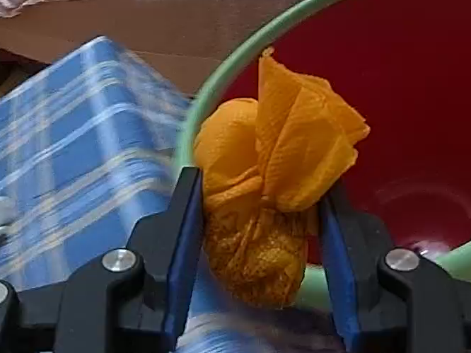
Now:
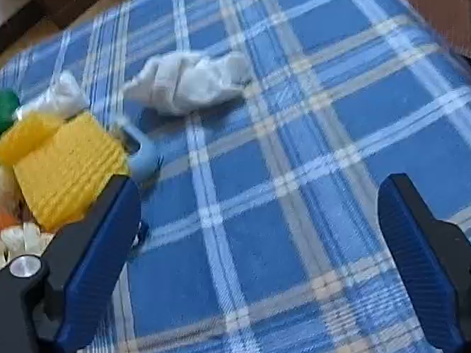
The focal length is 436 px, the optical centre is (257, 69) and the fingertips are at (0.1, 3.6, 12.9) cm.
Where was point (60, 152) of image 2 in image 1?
out of view
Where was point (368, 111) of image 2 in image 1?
[85, 248]
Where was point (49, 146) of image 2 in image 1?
out of view
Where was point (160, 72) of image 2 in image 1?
out of view
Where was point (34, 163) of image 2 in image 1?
out of view
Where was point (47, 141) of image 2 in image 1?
out of view
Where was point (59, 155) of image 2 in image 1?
out of view
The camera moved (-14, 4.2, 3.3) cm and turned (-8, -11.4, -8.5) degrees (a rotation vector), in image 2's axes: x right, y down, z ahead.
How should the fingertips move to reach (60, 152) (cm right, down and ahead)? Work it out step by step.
Match in image 1: out of view, so can't triangulate
Estimated depth ≈ 27.7 cm
Right of the camera ≈ -13.7 cm
Down from the camera ≈ 5.8 cm
From the fingertips = (right, down, depth) - fingertips = (-13.7, 5.8, 27.7) - (0.1, 3.6, 12.9) = (-13.8, 2.2, 14.8) cm
Between the fingers? no
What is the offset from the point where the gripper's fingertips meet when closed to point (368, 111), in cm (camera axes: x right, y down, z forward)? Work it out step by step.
Match in image 1: (85, 248)
Lens distortion: too large to triangulate
Estimated depth ≈ 25.3 cm
Right of the camera ≈ 6.6 cm
Down from the camera ≈ 2.5 cm
From the fingertips = (right, down, depth) - fingertips = (6.6, 2.5, 25.3) - (0.1, 3.6, 12.9) = (6.5, -1.1, 12.4) cm
Between the fingers? no
